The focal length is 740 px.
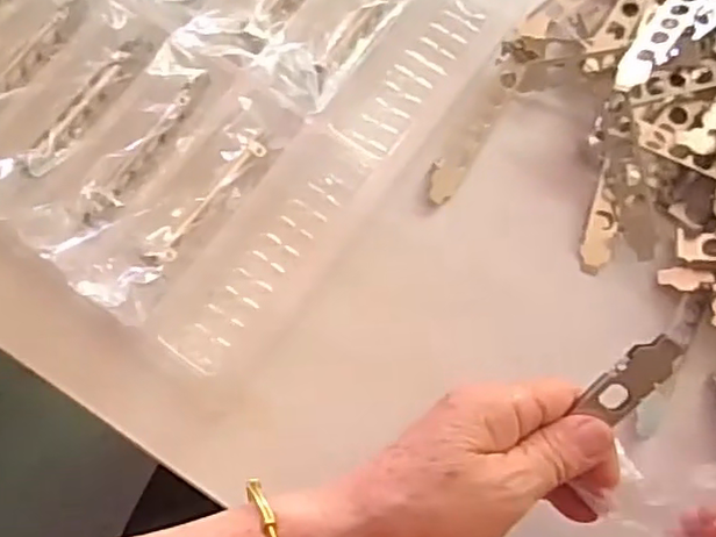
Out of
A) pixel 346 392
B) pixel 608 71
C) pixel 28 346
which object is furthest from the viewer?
pixel 608 71

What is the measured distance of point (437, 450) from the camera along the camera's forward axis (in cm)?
32.2

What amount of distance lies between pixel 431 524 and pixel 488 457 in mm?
39

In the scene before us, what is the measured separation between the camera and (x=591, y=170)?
0.504 metres

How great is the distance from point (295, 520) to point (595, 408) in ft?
0.486

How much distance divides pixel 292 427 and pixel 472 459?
15.3 centimetres

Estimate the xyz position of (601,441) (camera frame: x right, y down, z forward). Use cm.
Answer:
(10.6, 7.9, 34.8)

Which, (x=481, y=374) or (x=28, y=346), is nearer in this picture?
(x=28, y=346)

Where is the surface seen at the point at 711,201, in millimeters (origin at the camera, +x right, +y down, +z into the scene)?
(214, -40, 495)

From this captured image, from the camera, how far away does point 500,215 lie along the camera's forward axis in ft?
1.619

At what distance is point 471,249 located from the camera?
0.486 meters

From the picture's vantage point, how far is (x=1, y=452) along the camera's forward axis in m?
1.132

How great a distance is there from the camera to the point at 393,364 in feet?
1.542

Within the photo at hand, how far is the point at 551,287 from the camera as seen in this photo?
0.485 m

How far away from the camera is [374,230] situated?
46.9 cm

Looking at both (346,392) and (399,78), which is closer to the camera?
(346,392)

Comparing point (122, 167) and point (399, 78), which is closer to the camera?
point (122, 167)

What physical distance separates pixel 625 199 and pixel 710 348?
0.104 metres

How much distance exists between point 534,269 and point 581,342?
5.3 cm

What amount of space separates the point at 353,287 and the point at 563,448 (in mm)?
170

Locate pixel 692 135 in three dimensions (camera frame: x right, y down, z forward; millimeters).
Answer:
(206, -83, 506)

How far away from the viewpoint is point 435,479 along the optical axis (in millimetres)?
315

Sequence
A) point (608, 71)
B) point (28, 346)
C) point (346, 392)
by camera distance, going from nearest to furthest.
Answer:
1. point (28, 346)
2. point (346, 392)
3. point (608, 71)
